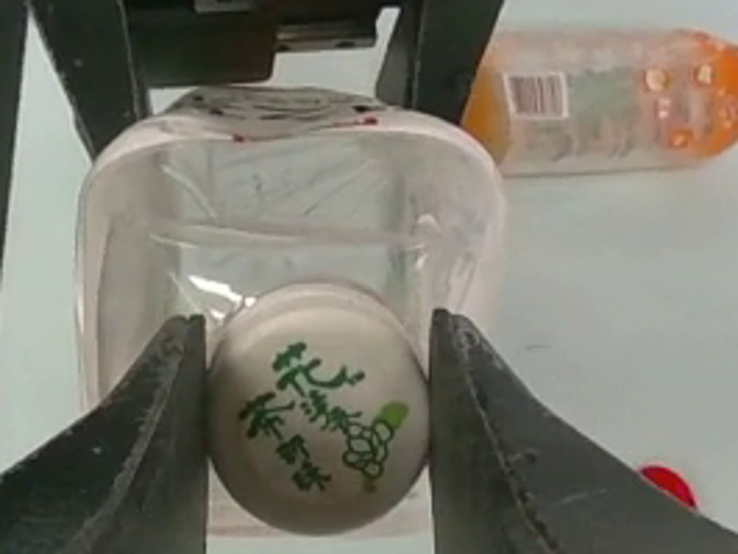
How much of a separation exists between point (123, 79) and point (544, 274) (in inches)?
11.77

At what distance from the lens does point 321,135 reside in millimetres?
189

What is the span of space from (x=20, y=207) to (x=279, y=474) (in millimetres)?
366

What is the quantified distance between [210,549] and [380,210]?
27.2 cm

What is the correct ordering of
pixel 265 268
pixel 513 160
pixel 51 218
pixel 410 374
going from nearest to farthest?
pixel 410 374
pixel 265 268
pixel 51 218
pixel 513 160

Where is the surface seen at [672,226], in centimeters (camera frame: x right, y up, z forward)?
(15.3, 2.6, 55.6)

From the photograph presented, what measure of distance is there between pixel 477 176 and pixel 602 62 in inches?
13.65

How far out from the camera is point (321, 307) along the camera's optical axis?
0.138 metres

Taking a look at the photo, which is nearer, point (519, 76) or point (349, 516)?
point (349, 516)

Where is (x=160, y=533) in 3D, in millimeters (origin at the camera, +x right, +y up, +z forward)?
(-20, -24, 103)

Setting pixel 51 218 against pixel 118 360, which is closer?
pixel 118 360

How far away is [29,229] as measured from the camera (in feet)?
1.532

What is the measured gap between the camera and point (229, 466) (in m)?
0.138

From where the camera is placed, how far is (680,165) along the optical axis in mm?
558

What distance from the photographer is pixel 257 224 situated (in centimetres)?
18.8

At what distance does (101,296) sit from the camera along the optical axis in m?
0.186

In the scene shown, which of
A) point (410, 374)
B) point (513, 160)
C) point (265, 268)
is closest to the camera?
point (410, 374)

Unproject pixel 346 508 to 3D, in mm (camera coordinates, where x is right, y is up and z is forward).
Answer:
(-3, -29, 138)

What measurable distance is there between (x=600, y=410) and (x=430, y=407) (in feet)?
1.225

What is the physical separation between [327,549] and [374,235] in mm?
275

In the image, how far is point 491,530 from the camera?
9.8 centimetres

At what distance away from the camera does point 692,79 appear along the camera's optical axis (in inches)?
20.75
